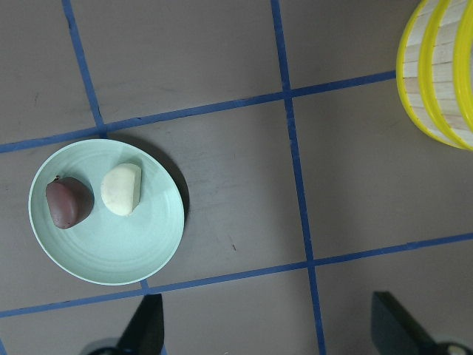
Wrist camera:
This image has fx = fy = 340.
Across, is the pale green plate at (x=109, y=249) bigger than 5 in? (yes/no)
Yes.
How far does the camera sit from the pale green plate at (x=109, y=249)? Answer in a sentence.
The distance between the lens and the pale green plate at (x=109, y=249) is 0.473 m.
